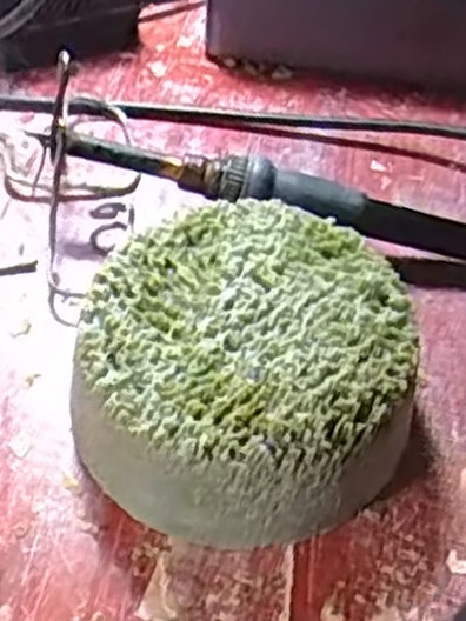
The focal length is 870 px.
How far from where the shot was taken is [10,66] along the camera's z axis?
399mm

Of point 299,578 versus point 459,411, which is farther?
point 459,411

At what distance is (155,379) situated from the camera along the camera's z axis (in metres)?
0.247

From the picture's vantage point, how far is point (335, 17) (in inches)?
15.61

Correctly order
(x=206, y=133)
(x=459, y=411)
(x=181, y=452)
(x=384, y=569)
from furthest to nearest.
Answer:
1. (x=206, y=133)
2. (x=459, y=411)
3. (x=384, y=569)
4. (x=181, y=452)

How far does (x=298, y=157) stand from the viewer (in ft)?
1.231

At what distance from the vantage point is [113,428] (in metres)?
0.247

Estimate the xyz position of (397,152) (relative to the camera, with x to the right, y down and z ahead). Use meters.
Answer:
(0.069, -0.065, 0.381)

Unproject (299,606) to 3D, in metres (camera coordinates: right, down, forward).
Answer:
(0.020, 0.087, 0.249)

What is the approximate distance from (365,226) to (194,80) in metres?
0.121

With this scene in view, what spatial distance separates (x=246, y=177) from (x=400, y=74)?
140 millimetres

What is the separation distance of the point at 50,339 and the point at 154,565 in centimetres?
9.3

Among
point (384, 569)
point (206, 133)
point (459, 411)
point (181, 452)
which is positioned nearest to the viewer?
point (181, 452)

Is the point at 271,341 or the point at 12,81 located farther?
the point at 12,81

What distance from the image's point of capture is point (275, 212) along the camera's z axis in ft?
0.953

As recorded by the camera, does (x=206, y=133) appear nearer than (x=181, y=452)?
No

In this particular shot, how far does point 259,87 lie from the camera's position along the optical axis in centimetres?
40.2

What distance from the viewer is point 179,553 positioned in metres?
0.257

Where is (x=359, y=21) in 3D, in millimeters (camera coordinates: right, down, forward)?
(54, -124, 396)

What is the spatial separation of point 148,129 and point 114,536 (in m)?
0.190

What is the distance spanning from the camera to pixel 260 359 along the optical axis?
25.1cm

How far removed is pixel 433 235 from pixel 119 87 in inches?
6.25

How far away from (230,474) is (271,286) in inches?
2.44
